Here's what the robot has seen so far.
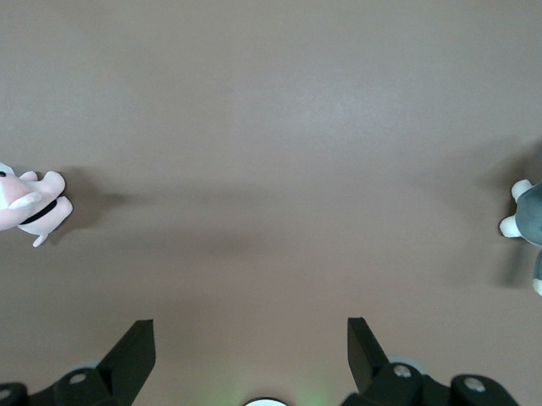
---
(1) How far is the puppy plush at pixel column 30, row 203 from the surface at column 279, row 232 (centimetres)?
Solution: 42.4
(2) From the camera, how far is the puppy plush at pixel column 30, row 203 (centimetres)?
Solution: 52.6
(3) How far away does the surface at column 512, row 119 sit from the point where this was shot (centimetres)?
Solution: 59.1
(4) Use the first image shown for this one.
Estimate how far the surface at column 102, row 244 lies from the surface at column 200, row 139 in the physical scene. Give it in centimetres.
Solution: 29.4
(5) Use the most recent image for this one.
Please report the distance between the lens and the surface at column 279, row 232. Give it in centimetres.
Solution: 64.2
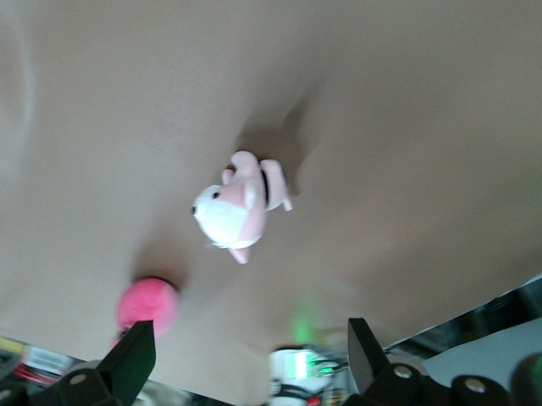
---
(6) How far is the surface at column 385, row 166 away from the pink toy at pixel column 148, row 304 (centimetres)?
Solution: 64.1
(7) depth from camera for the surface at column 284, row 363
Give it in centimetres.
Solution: 104.7
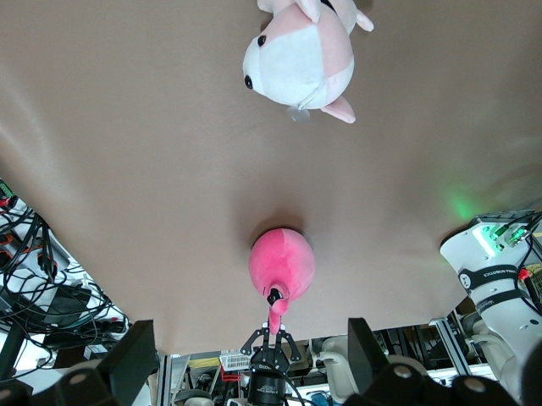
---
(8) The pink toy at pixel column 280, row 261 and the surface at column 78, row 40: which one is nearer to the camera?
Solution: surface at column 78, row 40
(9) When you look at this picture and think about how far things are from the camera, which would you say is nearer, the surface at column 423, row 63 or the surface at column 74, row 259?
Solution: surface at column 423, row 63
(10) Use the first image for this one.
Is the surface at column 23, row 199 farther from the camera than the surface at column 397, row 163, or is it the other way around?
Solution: surface at column 397, row 163
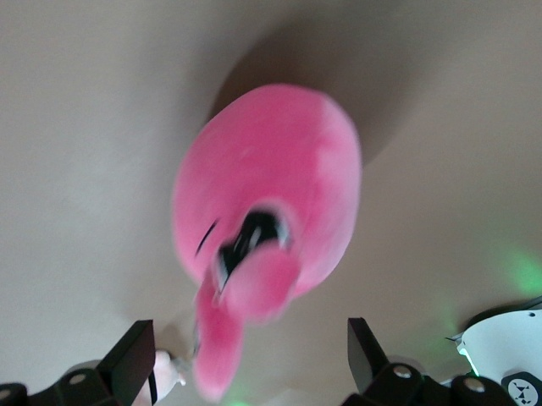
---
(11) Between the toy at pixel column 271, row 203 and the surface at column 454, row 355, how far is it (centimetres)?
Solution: 69.3
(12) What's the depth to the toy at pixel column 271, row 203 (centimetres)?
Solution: 18.5
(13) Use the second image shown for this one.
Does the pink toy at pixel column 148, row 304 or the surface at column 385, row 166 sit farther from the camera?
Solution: pink toy at pixel column 148, row 304
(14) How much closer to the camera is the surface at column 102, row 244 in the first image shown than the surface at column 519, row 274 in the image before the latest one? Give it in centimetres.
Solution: 11.2
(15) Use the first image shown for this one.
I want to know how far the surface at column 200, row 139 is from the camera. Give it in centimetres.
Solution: 61.4
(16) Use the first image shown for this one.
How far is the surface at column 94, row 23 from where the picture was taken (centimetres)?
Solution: 58.4
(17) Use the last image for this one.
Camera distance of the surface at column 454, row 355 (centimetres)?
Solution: 67.3
